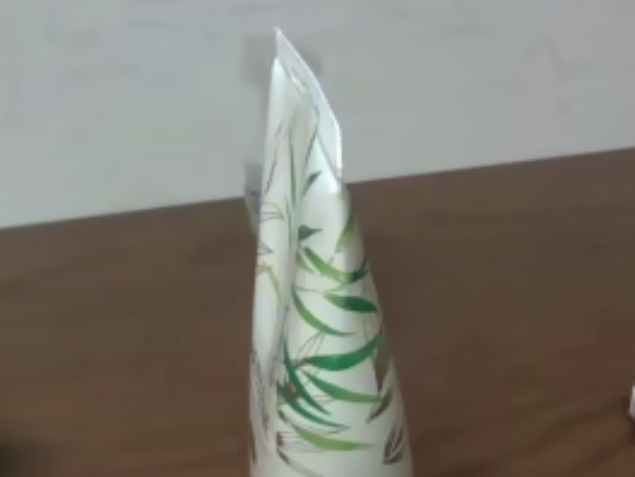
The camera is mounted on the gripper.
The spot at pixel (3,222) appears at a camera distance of 58.7 cm.
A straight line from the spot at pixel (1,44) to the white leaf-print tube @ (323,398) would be 45.7 cm long.
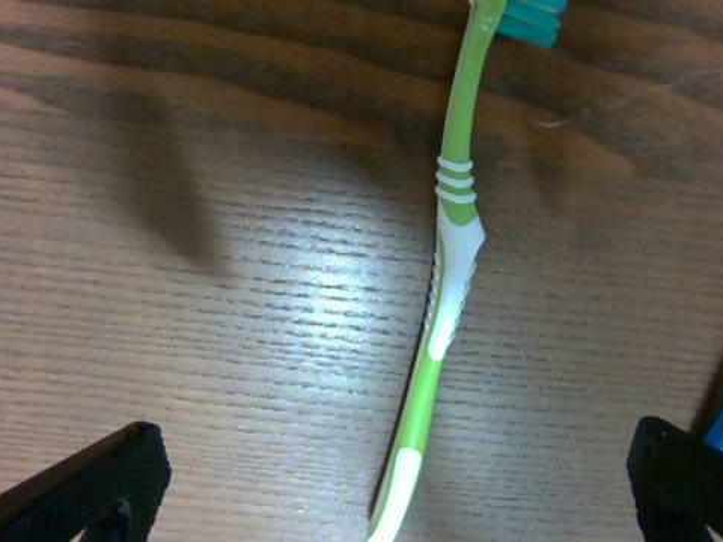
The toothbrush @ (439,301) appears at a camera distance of 12.0 cm.
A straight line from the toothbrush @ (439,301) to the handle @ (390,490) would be 6.6 cm long.
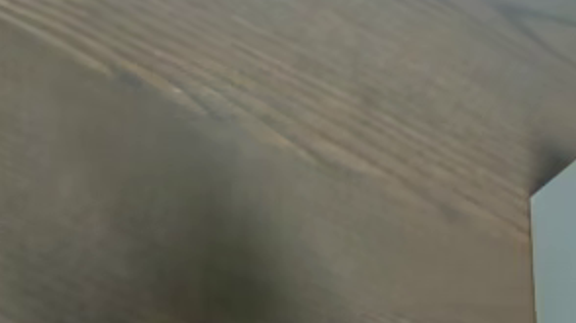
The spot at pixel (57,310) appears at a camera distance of 30.5 cm.
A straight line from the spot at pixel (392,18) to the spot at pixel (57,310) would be 33.7 cm long.
